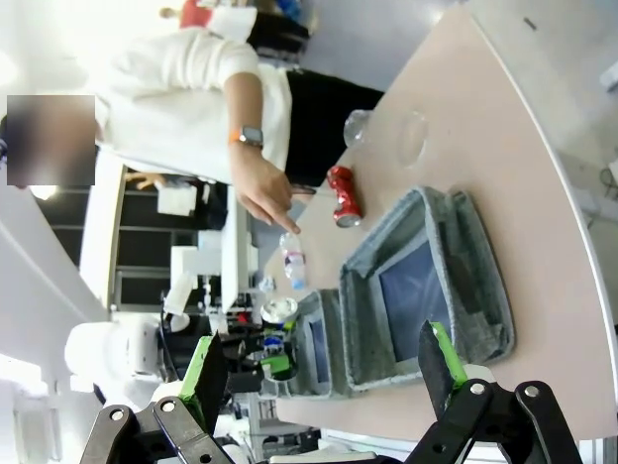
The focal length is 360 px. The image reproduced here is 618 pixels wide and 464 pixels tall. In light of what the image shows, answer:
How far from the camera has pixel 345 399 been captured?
2.432 ft

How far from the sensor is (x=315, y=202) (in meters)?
0.95

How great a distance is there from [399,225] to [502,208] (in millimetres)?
157

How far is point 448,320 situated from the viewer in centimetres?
45.2

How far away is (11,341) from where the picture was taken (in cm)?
201.4

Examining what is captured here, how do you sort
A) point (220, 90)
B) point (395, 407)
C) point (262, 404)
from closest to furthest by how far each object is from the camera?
point (395, 407), point (220, 90), point (262, 404)

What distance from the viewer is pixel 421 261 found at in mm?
518

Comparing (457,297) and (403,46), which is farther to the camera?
(403,46)

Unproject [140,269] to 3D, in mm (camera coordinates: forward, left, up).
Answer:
(5910, 2988, -641)

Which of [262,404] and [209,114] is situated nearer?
[209,114]

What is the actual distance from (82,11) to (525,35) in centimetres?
451.4

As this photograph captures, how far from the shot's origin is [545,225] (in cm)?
32.9

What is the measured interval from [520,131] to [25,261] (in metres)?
3.44

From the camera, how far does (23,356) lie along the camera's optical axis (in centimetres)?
217.1

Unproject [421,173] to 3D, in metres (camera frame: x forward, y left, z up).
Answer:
(0.541, -0.175, 0.092)

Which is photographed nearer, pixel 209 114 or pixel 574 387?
pixel 574 387

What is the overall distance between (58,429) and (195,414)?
383.1cm

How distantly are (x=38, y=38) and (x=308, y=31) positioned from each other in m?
3.48

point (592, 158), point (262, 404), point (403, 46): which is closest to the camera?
point (592, 158)

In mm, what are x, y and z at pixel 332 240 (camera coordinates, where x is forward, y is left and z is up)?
(841, -54, -19)

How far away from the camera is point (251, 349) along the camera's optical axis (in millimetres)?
483

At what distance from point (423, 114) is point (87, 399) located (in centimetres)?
483.5

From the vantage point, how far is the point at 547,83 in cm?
111.8
